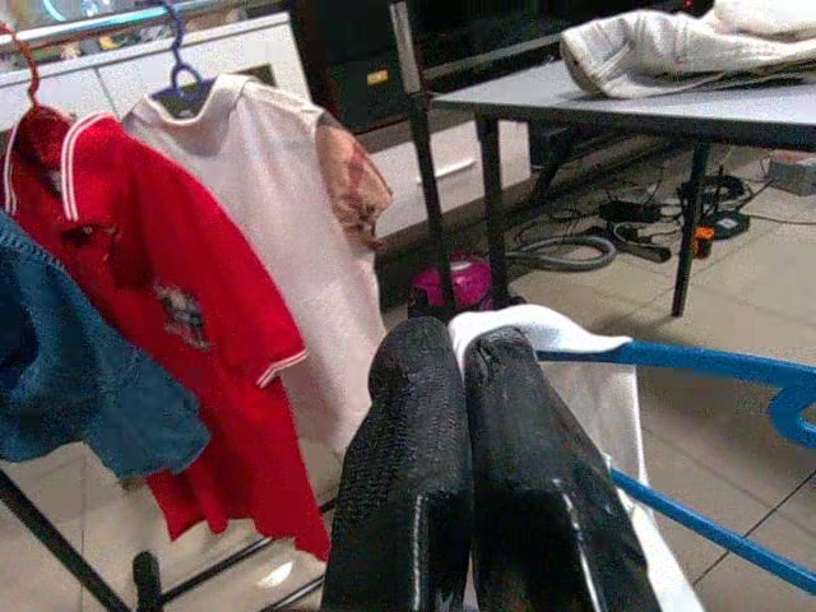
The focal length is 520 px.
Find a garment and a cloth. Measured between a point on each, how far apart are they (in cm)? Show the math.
Garment: pixel (276, 160), depth: about 60.4 cm
Cloth: pixel (140, 235), depth: about 57.4 cm
Offset across the image: about 17.1 cm
Depth offset = 60.4 - 57.4 = 3.0 cm
Total distance = sqrt(offset across the image^2 + depth offset^2) = sqrt(17.1^2 + 3.0^2) = 17.4 cm
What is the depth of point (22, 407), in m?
0.56
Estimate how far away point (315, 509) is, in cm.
71.7
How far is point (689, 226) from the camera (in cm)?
130.7
